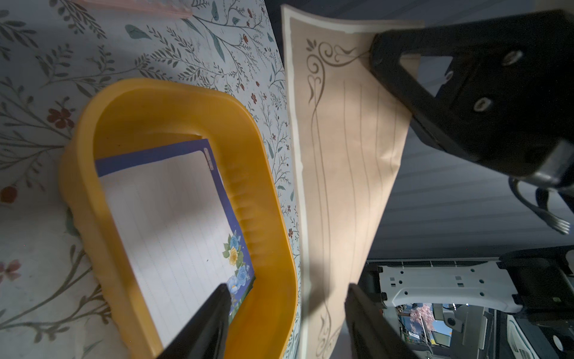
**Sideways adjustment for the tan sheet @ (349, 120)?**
Right by 1.3 in.

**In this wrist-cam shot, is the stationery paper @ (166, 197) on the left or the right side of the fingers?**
Left.

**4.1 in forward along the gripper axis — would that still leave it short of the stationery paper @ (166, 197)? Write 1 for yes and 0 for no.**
0

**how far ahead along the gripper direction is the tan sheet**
Approx. 1.8 in.

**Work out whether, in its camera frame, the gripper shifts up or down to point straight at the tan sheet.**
Up.

